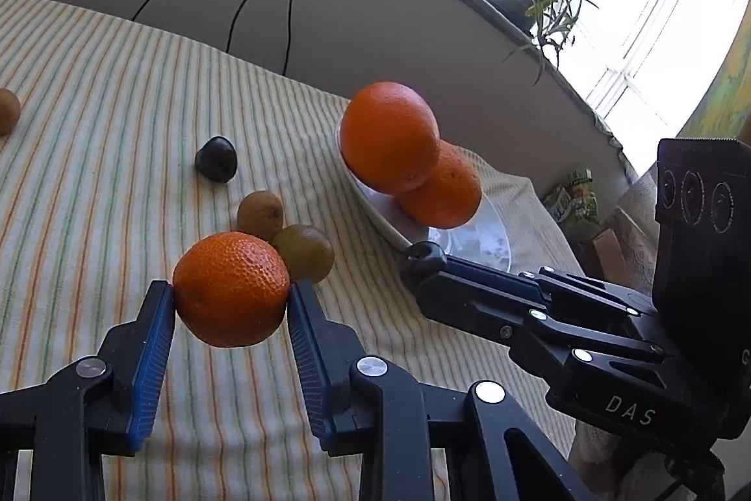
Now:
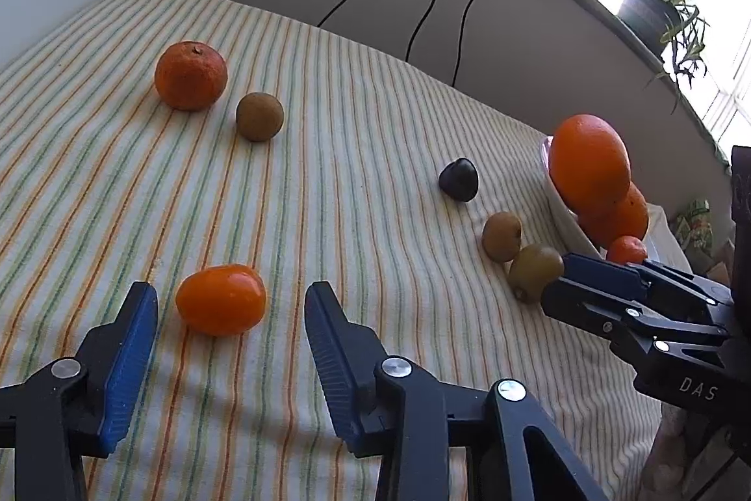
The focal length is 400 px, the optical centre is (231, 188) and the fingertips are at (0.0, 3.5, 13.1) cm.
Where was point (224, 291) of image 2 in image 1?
out of view
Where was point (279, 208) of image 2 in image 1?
out of view
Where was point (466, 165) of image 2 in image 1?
[221, 143]
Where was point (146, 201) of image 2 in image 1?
out of view
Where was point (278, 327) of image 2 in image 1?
out of view
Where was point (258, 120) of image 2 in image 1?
out of view
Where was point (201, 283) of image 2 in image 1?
out of view
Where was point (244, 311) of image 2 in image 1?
out of view
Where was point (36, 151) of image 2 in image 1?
out of view
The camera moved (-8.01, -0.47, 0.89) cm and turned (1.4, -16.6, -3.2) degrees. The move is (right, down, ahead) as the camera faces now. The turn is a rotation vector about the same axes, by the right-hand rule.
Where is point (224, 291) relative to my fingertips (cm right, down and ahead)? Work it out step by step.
In image 1: out of view, so can't triangulate
Depth by eye ≈ 12.0 cm
Right of the camera = (x - centre x) · depth / focal length = (224 - 231) · 12.0 / 400 = -0.2 cm
Down from the camera = (y - centre y) · depth / focal length = (291 - 188) · 12.0 / 400 = 3.1 cm
From the fingertips = (right, down, depth) - fingertips = (-0.2, 3.1, 12.0) - (0.0, 3.5, 13.1) = (-0.2, -0.4, -1.1) cm
Would the fingertips close on that exact spot? yes
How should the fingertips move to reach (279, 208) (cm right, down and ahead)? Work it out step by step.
In image 1: out of view, so can't triangulate
Depth by eye ≈ 17.5 cm
Right of the camera = (x - centre x) · depth / focal length = (279 - 231) · 17.5 / 400 = 2.1 cm
Down from the camera = (y - centre y) · depth / focal length = (208 - 188) · 17.5 / 400 = 0.9 cm
From the fingertips = (right, down, depth) - fingertips = (2.1, 0.9, 17.5) - (0.0, 3.5, 13.1) = (2.1, -2.6, 4.4) cm
Would the fingertips close on that exact spot? no
